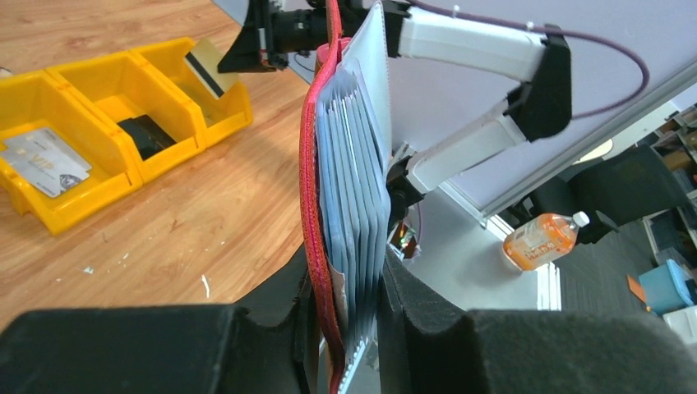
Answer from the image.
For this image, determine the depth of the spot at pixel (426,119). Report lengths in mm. Roughly 903 mm.
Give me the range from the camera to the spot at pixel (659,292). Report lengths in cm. It's roughly 319.5 cm from the lens.
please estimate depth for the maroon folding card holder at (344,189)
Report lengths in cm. It's about 9.6 cm away.
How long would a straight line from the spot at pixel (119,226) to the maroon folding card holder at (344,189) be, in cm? I get 48.6 cm.
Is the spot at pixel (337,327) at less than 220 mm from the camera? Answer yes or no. yes
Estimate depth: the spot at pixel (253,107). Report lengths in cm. I'd estimate 72.8 cm.
